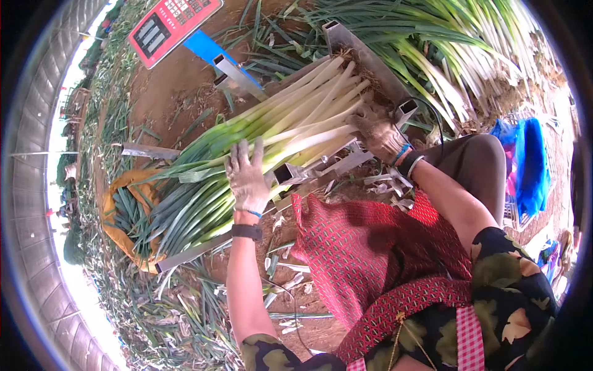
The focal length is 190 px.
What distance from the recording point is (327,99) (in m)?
0.448

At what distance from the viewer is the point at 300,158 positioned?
494mm

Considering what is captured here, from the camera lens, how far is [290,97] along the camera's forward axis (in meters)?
0.485

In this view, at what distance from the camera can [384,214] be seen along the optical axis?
0.549m

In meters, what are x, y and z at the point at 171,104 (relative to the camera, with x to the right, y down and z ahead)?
(-0.864, -0.558, 1.024)

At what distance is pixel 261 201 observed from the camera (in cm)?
39.3

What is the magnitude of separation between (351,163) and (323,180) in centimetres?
8.6

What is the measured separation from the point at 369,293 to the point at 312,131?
380 mm

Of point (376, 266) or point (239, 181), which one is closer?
point (376, 266)

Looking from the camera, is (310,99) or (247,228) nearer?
(247,228)

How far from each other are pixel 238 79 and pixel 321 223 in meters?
0.361

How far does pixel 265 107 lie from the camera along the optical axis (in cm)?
50.7

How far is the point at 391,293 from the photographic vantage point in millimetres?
246

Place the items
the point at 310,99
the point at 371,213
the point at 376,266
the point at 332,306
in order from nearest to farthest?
the point at 376,266, the point at 332,306, the point at 310,99, the point at 371,213

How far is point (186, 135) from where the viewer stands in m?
1.028

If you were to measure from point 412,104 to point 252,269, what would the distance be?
0.444 m

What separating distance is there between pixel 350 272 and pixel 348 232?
0.077 m

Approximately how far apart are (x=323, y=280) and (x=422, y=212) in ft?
1.268

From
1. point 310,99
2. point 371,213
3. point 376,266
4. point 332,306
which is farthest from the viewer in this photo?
point 371,213

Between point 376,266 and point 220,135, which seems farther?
point 220,135

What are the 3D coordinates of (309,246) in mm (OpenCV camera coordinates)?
(25, 111, 329)

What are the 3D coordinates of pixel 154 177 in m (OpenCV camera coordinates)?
(-0.520, -0.026, 0.558)

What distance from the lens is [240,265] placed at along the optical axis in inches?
12.56
